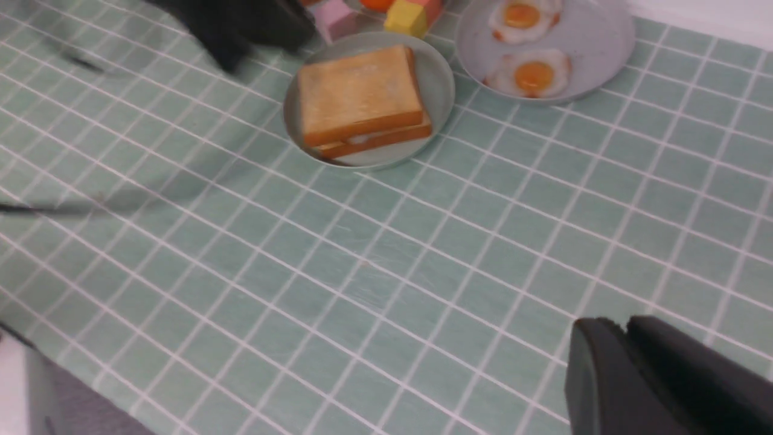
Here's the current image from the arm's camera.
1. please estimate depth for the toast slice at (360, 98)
Estimated at 539 mm.
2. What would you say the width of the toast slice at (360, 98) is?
It measures about 118 mm.
